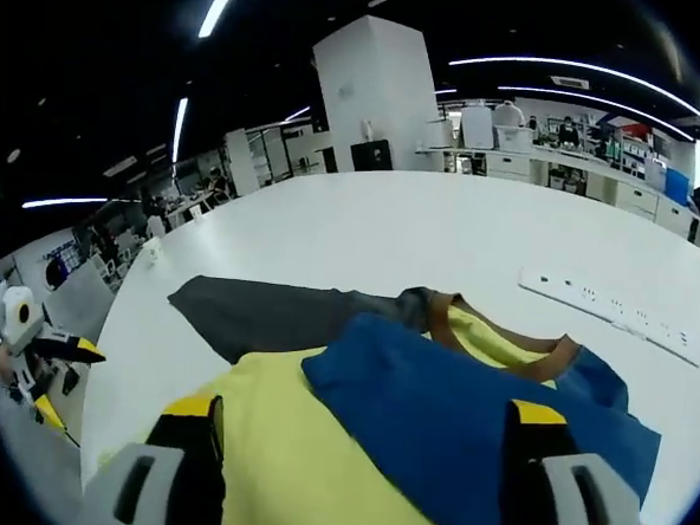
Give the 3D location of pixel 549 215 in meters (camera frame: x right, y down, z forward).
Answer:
(0.409, -0.109, 0.390)

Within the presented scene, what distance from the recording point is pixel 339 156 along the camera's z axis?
110.71 inches

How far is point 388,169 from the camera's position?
7.673ft

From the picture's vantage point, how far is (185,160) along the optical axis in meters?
4.623

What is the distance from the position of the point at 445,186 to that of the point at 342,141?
2.370 metres

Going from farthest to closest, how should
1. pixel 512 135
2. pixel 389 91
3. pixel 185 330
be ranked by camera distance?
pixel 389 91 → pixel 512 135 → pixel 185 330

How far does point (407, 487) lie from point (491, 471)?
0.048 meters

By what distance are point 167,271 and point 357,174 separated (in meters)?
0.887

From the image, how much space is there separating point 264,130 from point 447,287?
20.491 feet

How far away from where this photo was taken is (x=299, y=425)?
0.471ft

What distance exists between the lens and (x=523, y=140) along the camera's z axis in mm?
1443

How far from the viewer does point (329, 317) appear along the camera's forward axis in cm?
24.4

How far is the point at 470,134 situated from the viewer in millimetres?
1726

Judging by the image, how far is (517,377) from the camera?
0.130m

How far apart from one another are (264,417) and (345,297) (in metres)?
0.153

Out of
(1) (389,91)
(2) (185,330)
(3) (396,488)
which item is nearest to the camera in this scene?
(3) (396,488)

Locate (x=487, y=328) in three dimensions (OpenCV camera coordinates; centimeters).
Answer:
(11.3, 5.2, 17.7)

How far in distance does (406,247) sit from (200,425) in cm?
33.8

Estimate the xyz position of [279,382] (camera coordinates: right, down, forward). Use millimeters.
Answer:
(-58, 96, 181)

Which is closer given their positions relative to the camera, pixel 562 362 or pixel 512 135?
pixel 562 362

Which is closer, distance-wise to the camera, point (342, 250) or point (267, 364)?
point (267, 364)

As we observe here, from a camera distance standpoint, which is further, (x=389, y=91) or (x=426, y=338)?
(x=389, y=91)

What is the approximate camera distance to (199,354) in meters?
0.233
